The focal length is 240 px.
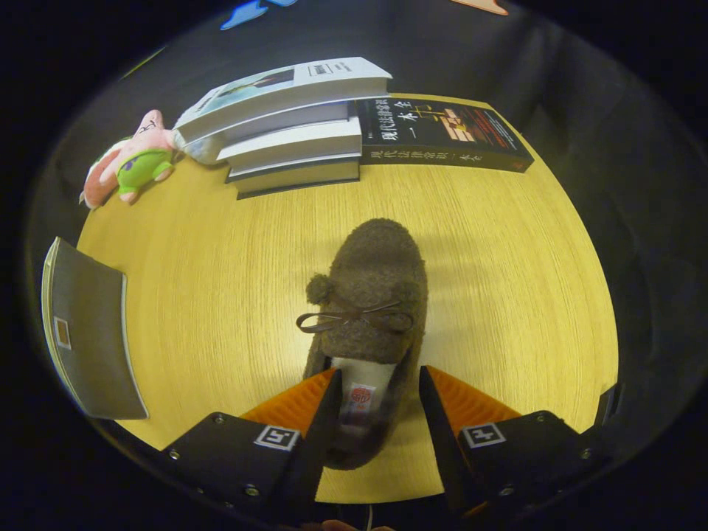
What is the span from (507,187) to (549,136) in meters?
0.423

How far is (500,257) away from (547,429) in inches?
9.13

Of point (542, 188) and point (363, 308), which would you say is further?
point (542, 188)

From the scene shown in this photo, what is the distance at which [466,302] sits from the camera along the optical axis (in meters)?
0.223

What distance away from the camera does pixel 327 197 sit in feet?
0.930

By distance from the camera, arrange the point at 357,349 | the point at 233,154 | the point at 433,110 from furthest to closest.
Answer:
the point at 433,110 → the point at 233,154 → the point at 357,349

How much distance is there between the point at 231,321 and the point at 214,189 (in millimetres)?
228

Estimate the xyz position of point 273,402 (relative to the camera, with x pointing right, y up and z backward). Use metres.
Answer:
(-0.043, -0.077, -0.098)

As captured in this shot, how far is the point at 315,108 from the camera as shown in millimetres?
215

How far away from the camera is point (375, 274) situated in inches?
6.66

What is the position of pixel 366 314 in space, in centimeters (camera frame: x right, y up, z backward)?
(0.8, -3.6, -15.4)

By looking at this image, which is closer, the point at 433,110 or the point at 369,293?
the point at 369,293

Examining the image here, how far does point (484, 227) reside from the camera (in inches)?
10.04

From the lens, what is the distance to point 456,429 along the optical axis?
68 millimetres

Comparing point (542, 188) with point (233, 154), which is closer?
point (233, 154)

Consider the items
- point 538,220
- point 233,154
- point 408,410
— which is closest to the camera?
point 408,410

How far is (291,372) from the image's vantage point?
0.684 ft

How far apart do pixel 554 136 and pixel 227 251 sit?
0.770 metres

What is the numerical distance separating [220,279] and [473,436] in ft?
0.918

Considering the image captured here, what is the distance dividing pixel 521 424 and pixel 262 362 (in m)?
0.226

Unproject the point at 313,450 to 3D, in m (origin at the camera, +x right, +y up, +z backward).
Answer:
(-0.018, -0.077, -0.062)

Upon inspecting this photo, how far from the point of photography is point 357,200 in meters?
0.279

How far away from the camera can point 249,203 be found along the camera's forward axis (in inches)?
11.41
